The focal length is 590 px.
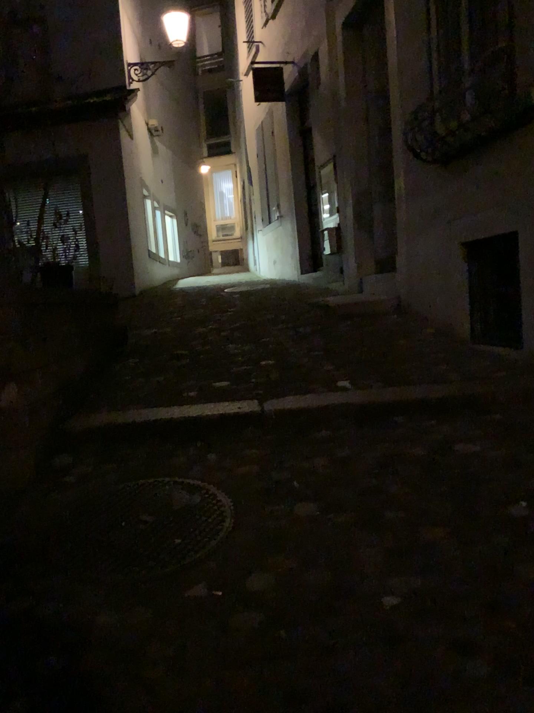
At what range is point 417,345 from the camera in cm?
427

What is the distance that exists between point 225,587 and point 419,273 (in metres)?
3.63

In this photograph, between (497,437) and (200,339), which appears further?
(200,339)

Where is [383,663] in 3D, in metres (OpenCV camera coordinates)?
(0.32, 0.84, 1.57)

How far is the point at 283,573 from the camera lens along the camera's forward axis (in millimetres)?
1925

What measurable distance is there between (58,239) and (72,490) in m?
2.51

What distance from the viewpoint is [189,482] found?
101 inches

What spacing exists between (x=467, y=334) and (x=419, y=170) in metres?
1.37

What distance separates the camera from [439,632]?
5.51ft

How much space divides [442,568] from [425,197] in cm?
343

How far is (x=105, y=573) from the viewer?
1962mm

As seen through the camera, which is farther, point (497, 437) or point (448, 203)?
point (448, 203)

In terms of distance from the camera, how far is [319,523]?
86.9 inches

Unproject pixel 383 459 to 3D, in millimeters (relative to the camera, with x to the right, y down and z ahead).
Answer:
(540, 507, 2688)

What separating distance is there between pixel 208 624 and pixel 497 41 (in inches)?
137

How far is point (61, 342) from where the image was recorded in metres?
3.19

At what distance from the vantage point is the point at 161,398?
136 inches

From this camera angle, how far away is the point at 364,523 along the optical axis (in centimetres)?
220

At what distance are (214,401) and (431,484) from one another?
4.55ft

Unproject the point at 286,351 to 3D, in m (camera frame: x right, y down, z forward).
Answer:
(0.15, 0.02, 4.35)
